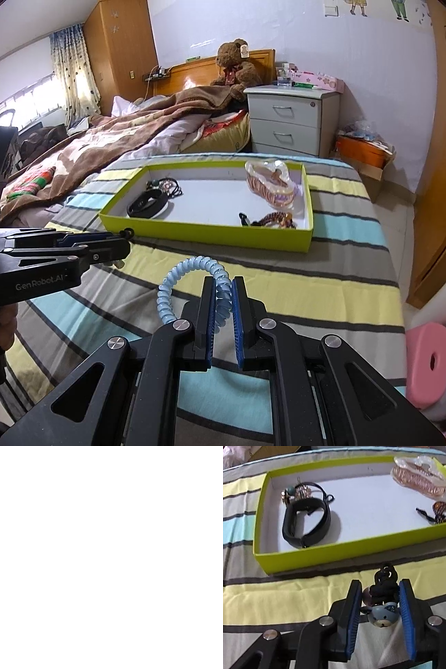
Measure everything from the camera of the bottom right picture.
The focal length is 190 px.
* **extra camera distance the point at (342, 467) compared to the point at (286, 655) (millimetres):** 182
* **the green tray at pixel (328, 553) distance from lens (millimetres):** 173
* **the point at (327, 455) distance to camera (millimetres):** 315
